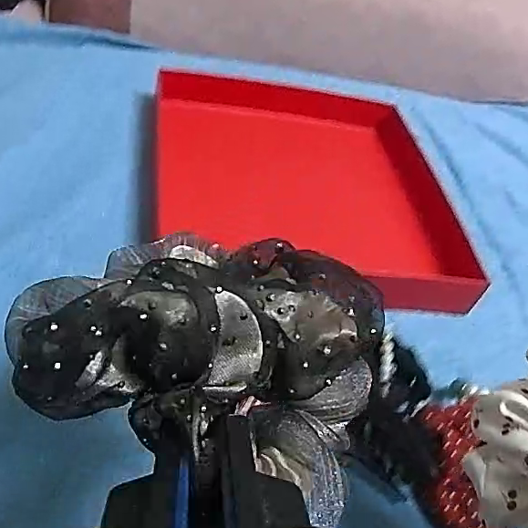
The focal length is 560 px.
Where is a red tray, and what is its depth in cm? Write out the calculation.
Position in the image: (324, 171)
Edge pixels: (156, 164), (456, 217)
Span in pixels = √((456 − 156)² + (217 − 164)²) = 305 px
Actual span ≈ 24.3 cm
Depth = focal length × actual span ÷ span in pixels = 560 × 24.3 ÷ 305 = 44.6 cm
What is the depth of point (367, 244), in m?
0.413
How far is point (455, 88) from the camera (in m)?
0.671
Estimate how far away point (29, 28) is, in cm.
54.9
